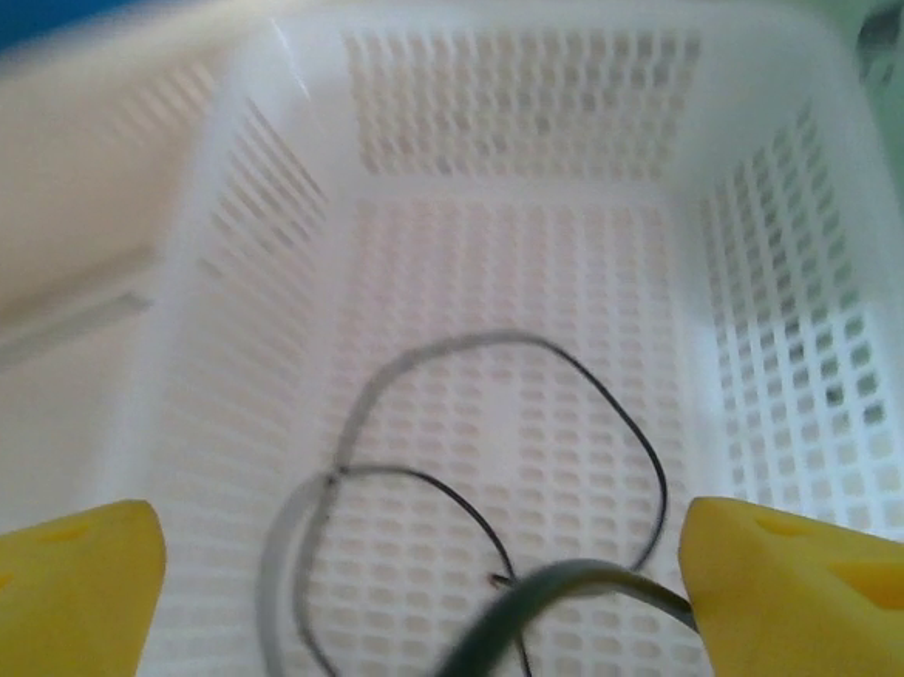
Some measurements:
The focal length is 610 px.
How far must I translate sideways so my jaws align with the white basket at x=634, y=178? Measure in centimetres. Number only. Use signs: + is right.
+11.8
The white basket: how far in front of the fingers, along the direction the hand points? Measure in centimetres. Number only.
25.8
